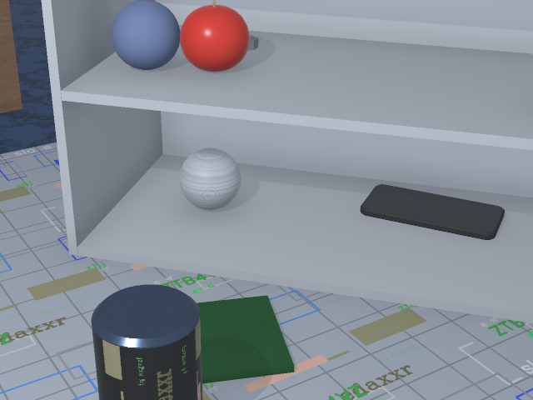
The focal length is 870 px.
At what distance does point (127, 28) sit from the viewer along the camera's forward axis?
809 mm

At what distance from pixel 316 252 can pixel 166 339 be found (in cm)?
32.2

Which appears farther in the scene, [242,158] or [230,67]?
[242,158]

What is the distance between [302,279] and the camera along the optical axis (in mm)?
819

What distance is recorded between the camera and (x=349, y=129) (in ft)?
2.424

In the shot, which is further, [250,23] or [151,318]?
[250,23]

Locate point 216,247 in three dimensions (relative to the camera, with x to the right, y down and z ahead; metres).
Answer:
(-0.051, 0.048, 0.871)

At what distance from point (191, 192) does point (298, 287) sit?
0.169 meters

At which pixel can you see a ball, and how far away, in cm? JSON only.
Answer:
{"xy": [145, 34], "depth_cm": 80.7}

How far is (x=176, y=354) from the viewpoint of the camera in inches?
22.63

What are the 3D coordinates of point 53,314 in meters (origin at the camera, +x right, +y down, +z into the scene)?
(-0.192, 0.103, 0.781)

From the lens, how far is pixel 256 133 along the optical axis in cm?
103.1

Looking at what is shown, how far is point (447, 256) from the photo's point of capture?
0.860m

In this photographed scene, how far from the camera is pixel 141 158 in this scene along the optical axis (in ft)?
3.308

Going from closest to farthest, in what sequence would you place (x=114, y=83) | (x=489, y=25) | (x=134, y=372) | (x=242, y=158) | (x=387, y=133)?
(x=134, y=372) < (x=387, y=133) < (x=114, y=83) < (x=489, y=25) < (x=242, y=158)

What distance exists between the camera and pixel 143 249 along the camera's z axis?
86.7 centimetres

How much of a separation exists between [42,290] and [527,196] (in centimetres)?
53.8

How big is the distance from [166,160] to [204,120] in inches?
2.74
